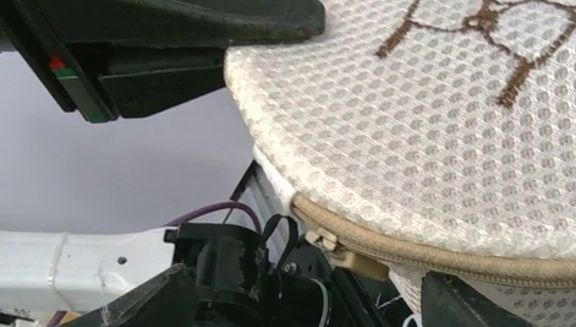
> What's the distance from my viewpoint to the point at (344,30)? A rough figure will do.
About 0.16 m from the camera.
> Which one's nearer, the point at (527,277) or the point at (301,77)?
The point at (527,277), it seems.
> From this vantage point, how far off is the point at (432,48)? A rough figure will do.
That's 0.15 m.
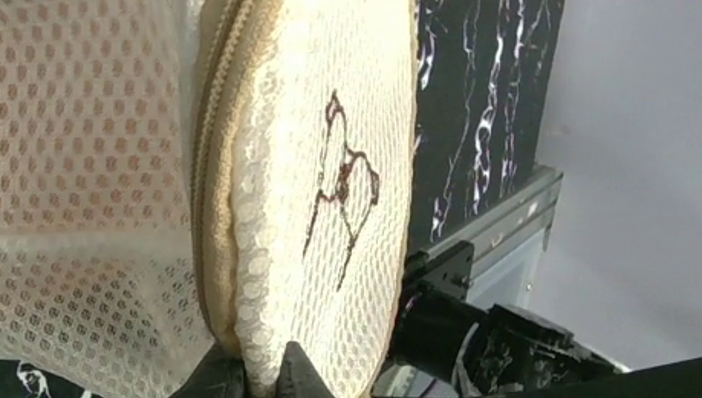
> What's the distance from my viewpoint to the point at (129,391)? A rough figure will do.
About 0.16 m from the camera.
> Which one's nearer, the point at (83,91) or the point at (604,250)?
The point at (83,91), it seems.
> From this vantage point, how far off is the point at (314,389)? A rough figure will do.
That's 0.10 m.
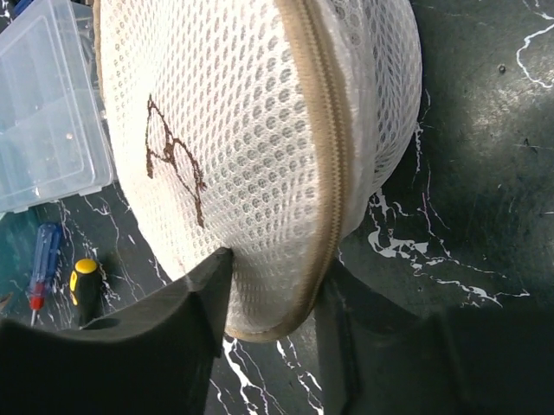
> What's the distance from my viewpoint to the point at (200,53)? A rough figure will do.
About 0.11 m from the camera.
> Which one's nearer, the point at (500,281) or the point at (114,341)?
The point at (114,341), it seems.
> From this vantage point, how far off is the point at (363,382)? A rough figure will do.
That's 0.06 m.
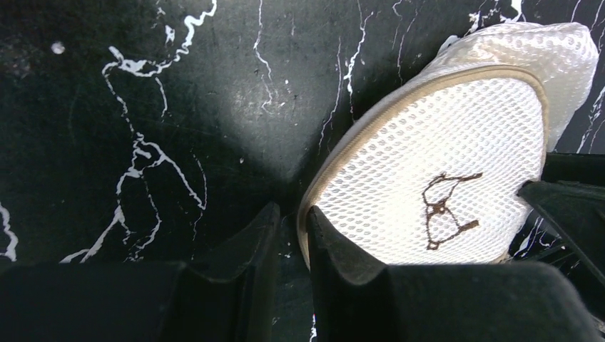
> What's the distance from my viewpoint to the point at (94,83)? A rough figure will do.
About 0.10 m from the camera.
> Which one's nearer, the point at (575,123) or the point at (30,187)?
The point at (30,187), it seems.
> From this vantage point, how far off is the point at (375,106)? A rough figure will do.
That's 0.14 m.
